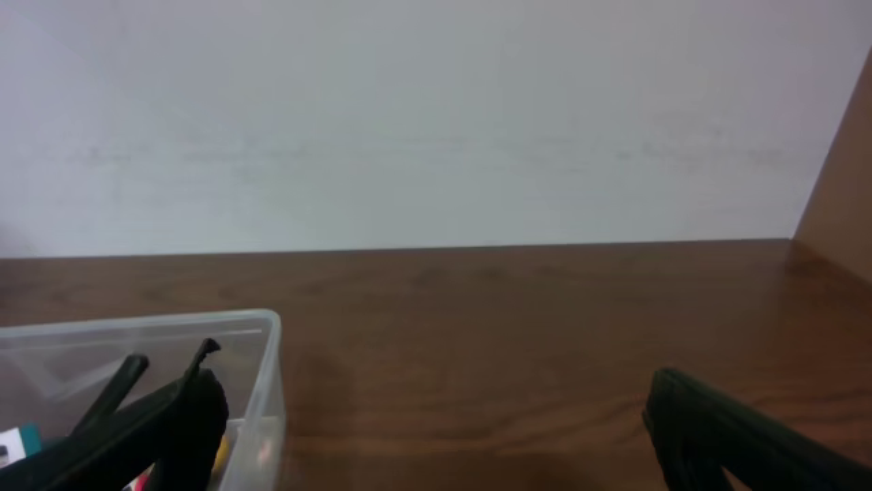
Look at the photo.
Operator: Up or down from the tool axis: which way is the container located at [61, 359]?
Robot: down
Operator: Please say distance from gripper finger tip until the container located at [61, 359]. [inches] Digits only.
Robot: 13.9
